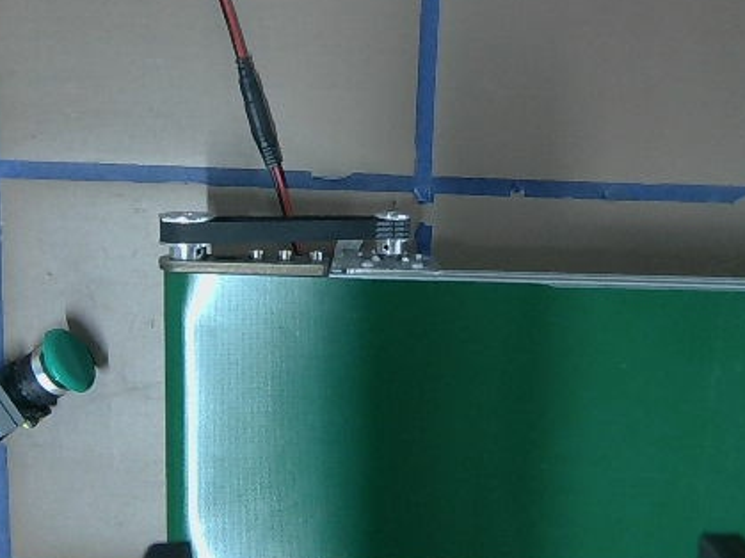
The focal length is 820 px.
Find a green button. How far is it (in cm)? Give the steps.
Position in the image: (68, 359)
Endpoints: (44, 338), (90, 384)
Apparent span = √((90 − 44)² + (384 − 338)²) = 65 px
Real span ≈ 3.6 cm
Depth = focal length × real span / apparent span = 820 × 3.6 / 65 = 45.4 cm
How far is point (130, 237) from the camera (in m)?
0.47
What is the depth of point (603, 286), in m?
0.40
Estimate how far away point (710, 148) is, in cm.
46.5
